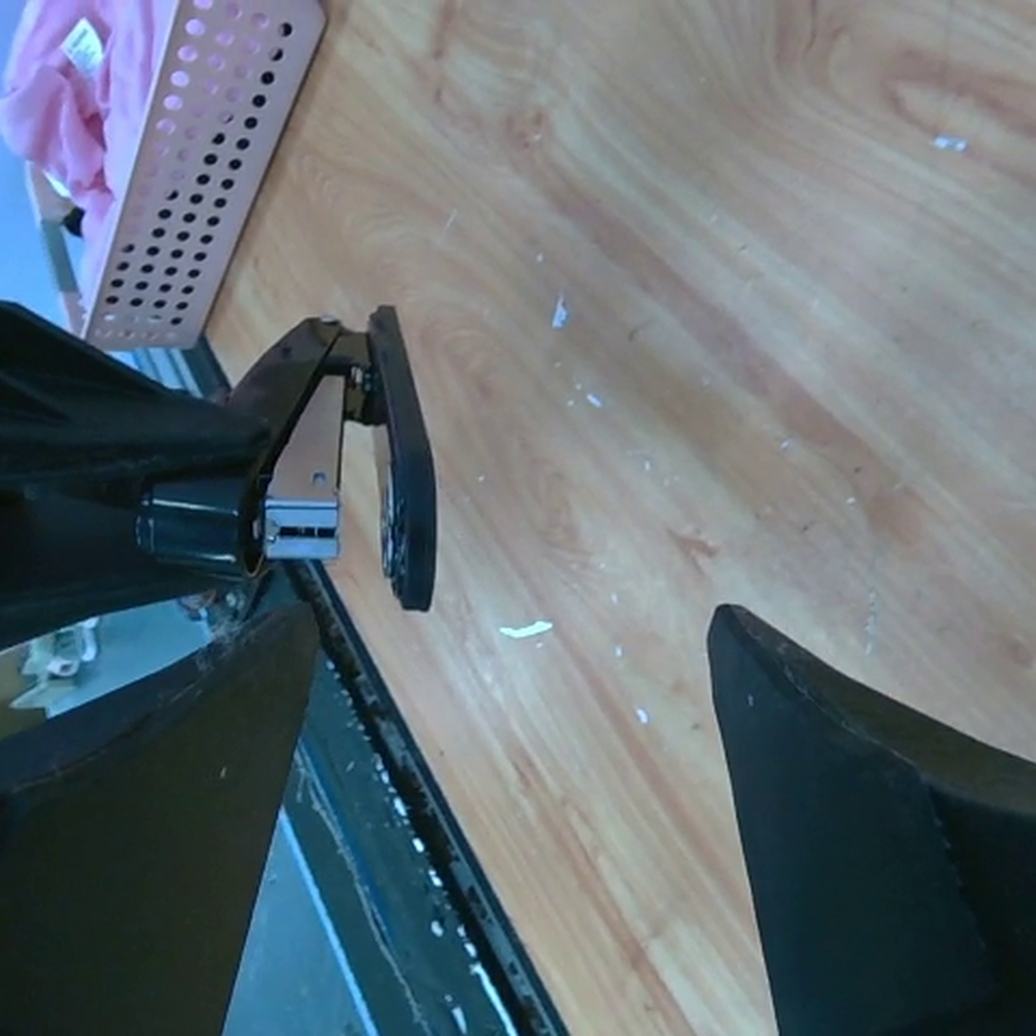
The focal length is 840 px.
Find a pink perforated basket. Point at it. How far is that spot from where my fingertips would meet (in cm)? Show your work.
Where the fingertips would meet: at (509, 623), depth ~ 14.9 cm
Pink perforated basket: at (234, 63), depth ~ 46.6 cm
Ahead = object depth - fingertip depth = 46.6 - 14.9 = 31.7 cm
Right of the fingertips ~ -16.9 cm
Down from the fingertips ~ -27.1 cm
Distance = sqrt(ahead**2 + right**2 + down**2) = sqrt(31.7**2 + (-16.9)**2 + (-27.1)**2) = 45.0 cm
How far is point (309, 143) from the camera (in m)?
0.499
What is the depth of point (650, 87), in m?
0.312
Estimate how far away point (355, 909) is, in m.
0.486
